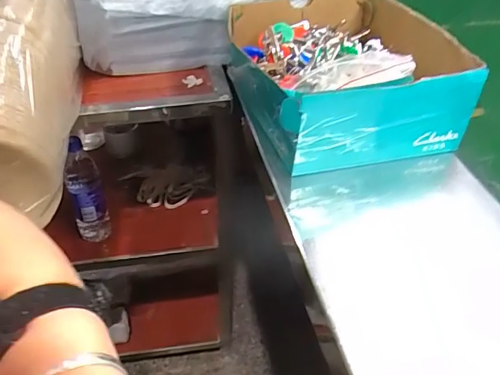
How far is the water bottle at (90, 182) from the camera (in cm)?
87.8
